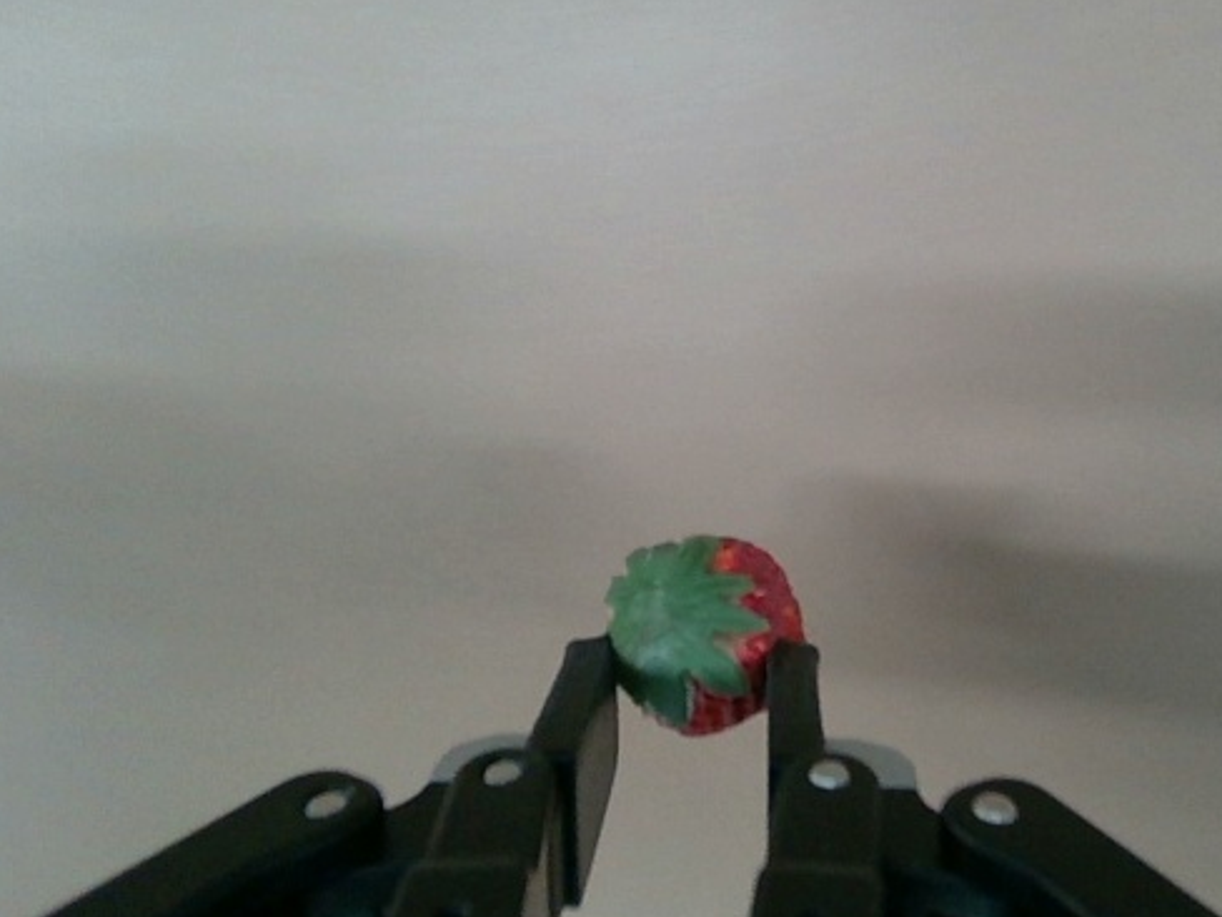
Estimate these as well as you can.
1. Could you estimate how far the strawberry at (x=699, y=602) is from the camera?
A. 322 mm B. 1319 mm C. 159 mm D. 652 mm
C
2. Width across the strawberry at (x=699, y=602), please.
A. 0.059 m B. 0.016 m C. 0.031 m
C
